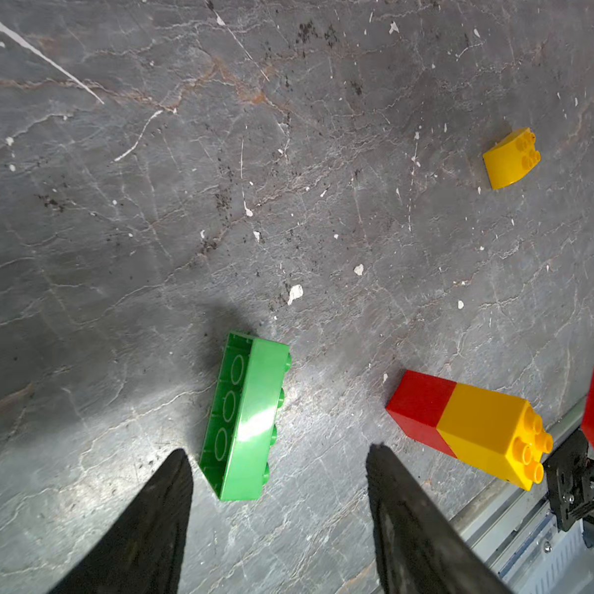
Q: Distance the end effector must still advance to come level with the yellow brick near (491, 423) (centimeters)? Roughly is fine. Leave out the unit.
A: 6
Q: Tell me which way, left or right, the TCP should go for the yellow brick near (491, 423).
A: right
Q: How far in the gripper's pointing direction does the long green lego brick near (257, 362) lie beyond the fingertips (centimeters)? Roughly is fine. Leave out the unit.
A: 5
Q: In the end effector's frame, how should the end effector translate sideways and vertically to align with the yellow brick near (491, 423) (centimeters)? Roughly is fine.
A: right 11 / down 5
